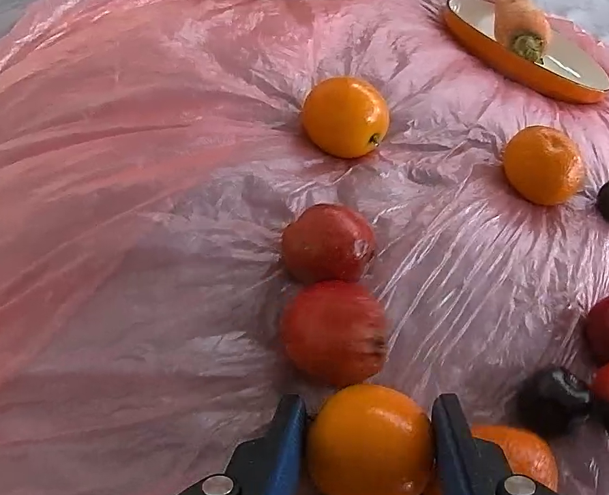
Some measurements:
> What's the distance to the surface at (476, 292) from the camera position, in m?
Looks like 0.156 m.
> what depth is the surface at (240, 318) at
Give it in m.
Approximately 0.135 m.
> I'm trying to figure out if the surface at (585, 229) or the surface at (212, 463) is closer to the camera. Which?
Should be the surface at (212, 463).
